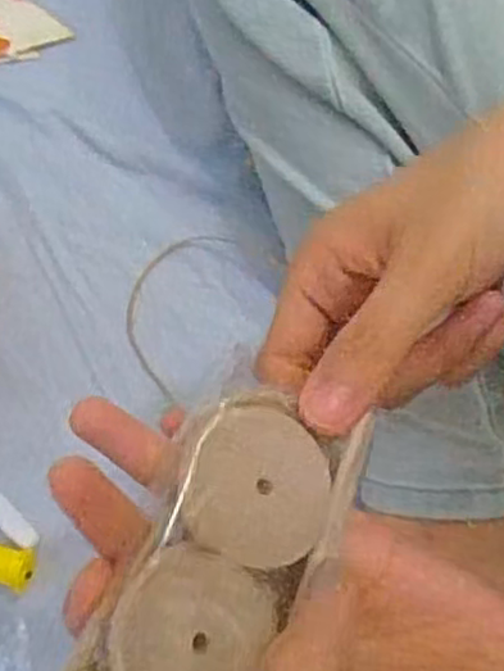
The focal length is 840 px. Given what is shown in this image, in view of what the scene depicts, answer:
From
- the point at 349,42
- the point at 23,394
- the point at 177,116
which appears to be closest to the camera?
the point at 349,42

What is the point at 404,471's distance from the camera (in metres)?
0.418

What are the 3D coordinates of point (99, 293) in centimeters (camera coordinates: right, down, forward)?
(-8.6, -2.4, 46.5)

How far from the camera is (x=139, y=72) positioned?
0.514 meters

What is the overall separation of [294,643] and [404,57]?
0.883ft

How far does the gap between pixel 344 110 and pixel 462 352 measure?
0.544ft

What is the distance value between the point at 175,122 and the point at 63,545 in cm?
25.2

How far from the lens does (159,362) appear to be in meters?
0.456

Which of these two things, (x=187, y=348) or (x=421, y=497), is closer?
(x=421, y=497)

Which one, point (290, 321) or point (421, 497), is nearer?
point (290, 321)

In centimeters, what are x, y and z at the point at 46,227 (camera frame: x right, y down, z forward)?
(-11.9, -6.2, 47.6)

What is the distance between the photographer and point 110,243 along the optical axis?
473mm

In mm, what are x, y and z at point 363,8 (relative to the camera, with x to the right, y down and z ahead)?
(51, -152, 389)

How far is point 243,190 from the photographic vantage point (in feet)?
1.596

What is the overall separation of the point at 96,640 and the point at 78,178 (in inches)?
12.55

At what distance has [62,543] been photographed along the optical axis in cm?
42.4

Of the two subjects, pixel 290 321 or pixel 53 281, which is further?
pixel 53 281

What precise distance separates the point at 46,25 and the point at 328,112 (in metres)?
0.215

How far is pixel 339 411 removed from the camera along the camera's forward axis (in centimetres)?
25.4

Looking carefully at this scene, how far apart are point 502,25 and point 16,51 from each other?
293mm

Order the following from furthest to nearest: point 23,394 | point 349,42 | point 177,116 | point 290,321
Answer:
point 177,116
point 23,394
point 349,42
point 290,321

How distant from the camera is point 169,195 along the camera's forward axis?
48.4cm

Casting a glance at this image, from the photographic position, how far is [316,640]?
0.236 m
